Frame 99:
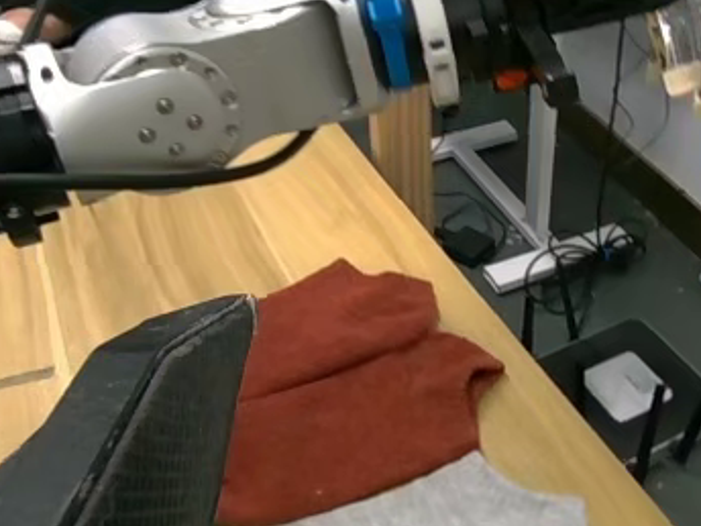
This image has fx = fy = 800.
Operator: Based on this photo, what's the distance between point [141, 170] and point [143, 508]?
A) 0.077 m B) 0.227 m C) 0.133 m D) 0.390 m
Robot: B
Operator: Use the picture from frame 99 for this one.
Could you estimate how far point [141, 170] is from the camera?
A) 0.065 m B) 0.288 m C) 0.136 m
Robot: B
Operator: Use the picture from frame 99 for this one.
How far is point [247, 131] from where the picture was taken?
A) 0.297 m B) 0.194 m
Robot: A
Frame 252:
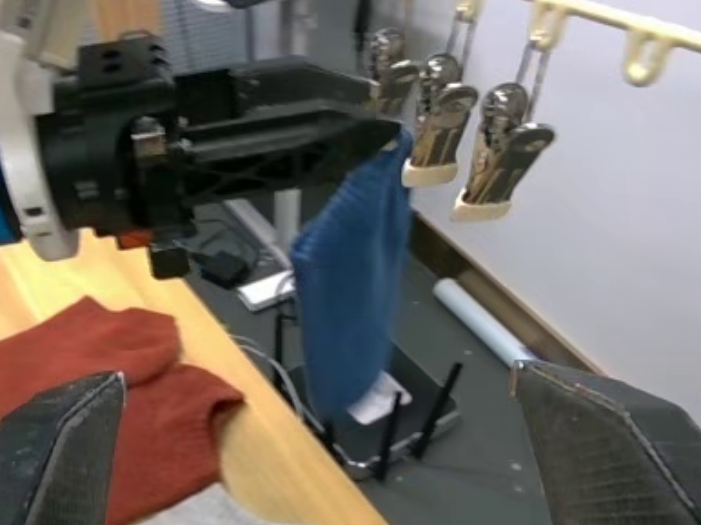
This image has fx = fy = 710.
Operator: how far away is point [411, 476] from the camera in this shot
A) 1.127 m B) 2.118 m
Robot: A
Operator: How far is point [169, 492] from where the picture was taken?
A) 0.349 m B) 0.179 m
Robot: A
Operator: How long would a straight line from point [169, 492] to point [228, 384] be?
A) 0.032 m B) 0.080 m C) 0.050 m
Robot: B
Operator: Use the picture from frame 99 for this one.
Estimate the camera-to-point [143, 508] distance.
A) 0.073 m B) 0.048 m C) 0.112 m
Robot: A
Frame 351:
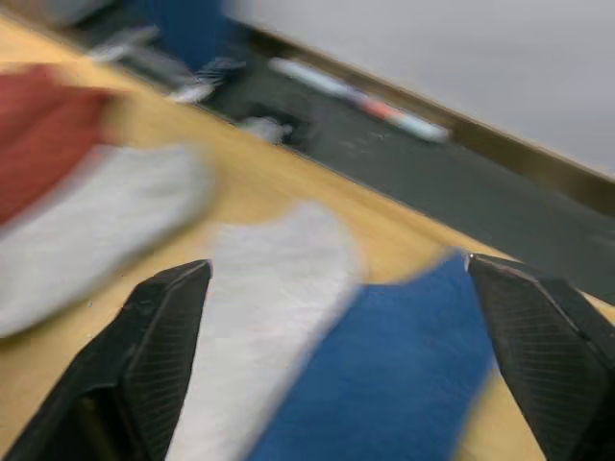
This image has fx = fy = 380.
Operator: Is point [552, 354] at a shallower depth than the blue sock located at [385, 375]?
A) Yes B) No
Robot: A
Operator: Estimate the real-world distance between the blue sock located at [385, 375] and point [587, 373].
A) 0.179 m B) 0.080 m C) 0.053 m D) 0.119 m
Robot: D
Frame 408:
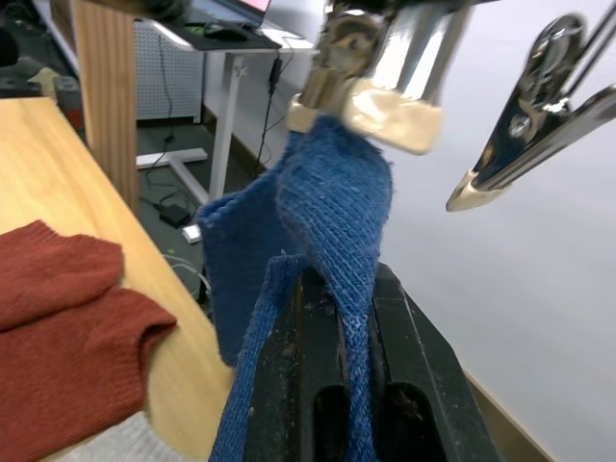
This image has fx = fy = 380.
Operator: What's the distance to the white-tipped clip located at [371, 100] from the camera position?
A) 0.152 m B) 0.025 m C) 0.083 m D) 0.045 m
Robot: C
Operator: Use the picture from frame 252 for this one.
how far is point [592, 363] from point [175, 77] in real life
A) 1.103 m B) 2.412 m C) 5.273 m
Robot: A
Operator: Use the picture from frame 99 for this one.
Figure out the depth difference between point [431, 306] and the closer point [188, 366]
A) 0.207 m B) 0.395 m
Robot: B
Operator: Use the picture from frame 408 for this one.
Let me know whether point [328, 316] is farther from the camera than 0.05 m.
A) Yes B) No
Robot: A
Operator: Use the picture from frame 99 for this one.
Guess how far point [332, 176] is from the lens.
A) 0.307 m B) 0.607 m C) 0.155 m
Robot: B
